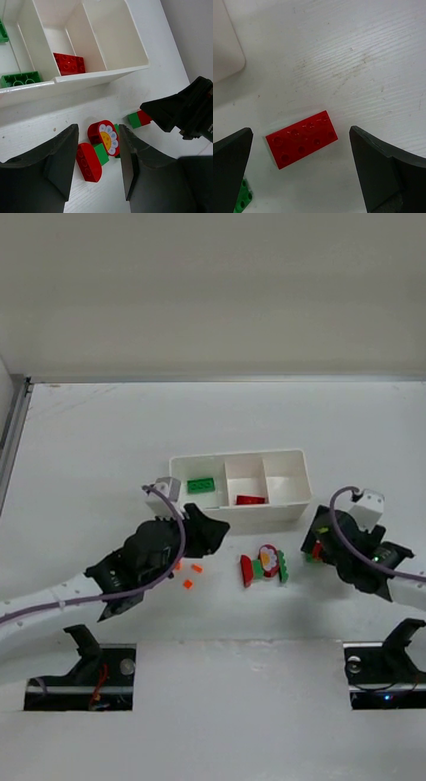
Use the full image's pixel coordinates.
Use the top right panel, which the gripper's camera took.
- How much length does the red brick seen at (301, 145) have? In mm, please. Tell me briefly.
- In real life, the red brick seen at (301, 145) is about 62 millimetres long.
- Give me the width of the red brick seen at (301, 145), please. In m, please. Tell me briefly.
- The width of the red brick seen at (301, 145) is 0.031 metres.
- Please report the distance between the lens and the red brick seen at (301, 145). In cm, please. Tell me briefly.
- The red brick seen at (301, 145) appears at a camera distance of 15.5 centimetres.
